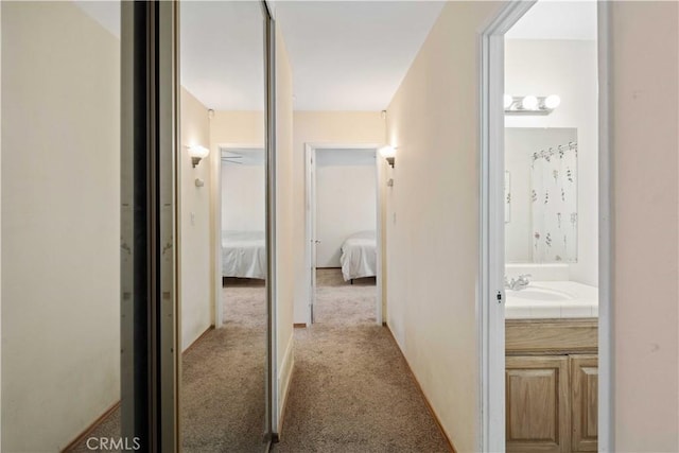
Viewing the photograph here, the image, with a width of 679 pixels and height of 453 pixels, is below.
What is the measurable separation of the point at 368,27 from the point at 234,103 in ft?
4.57

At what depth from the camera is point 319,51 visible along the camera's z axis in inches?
108

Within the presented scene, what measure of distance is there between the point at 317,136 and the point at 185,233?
356cm

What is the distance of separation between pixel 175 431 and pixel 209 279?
0.46 meters

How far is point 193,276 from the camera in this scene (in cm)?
100

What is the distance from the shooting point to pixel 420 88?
2676 millimetres

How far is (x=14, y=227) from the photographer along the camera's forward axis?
412 mm

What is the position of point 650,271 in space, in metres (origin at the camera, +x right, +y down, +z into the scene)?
(0.65, 0.09, 0.77)

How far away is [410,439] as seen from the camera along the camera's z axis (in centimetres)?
215

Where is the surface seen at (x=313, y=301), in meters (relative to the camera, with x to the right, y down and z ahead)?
(-0.32, 0.92, 4.45)

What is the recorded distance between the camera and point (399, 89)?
3473 mm

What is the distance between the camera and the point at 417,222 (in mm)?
2854

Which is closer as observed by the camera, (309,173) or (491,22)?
(491,22)

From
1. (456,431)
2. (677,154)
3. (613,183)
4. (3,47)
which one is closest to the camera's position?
(3,47)

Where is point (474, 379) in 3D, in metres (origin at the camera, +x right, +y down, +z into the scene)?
(0.62, 0.70, 1.67)

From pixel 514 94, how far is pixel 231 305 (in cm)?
230

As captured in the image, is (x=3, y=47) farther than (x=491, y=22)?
No

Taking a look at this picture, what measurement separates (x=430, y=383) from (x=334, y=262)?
6.31 meters

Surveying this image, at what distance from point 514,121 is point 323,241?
21.2 feet

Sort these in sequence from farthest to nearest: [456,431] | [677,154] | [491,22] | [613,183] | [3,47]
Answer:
1. [456,431]
2. [491,22]
3. [613,183]
4. [677,154]
5. [3,47]

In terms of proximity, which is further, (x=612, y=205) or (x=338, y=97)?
(x=338, y=97)

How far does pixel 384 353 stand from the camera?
3480 millimetres

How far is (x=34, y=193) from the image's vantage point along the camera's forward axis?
436mm
